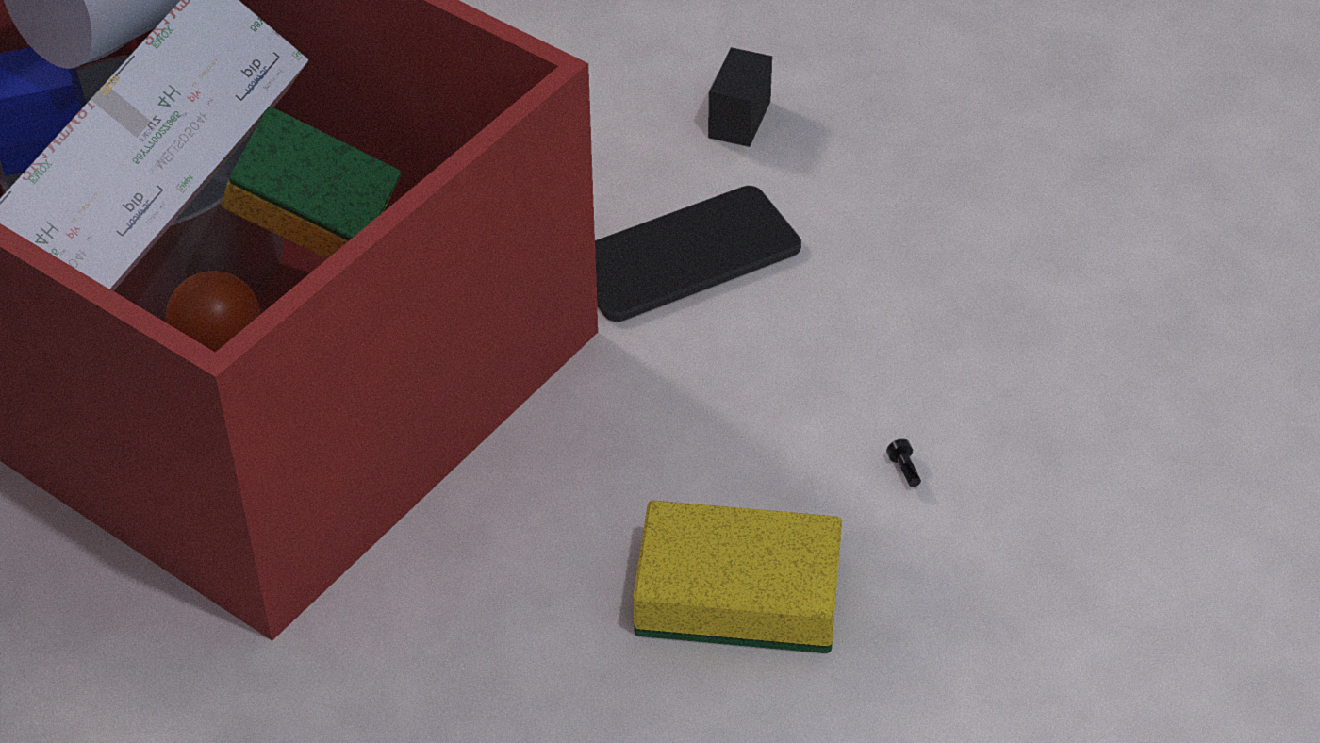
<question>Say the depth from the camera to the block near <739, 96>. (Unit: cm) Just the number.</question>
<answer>157</answer>
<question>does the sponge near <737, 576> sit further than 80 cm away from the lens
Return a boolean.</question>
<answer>True</answer>
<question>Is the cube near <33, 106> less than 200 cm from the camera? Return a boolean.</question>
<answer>True</answer>
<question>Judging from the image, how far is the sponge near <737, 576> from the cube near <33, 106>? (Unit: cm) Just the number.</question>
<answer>51</answer>
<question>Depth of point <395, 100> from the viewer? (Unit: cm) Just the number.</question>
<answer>144</answer>
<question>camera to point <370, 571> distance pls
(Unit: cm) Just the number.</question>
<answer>135</answer>
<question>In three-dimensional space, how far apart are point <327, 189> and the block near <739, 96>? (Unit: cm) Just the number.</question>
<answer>34</answer>
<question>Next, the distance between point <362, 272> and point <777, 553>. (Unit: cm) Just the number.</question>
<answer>28</answer>
